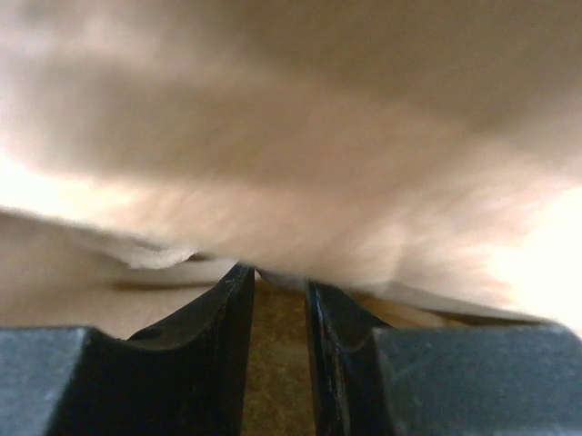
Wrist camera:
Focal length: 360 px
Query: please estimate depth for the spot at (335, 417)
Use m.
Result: 0.066 m
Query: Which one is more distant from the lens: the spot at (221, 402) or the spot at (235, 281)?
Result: the spot at (235, 281)
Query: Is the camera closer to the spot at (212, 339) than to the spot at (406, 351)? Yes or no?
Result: no
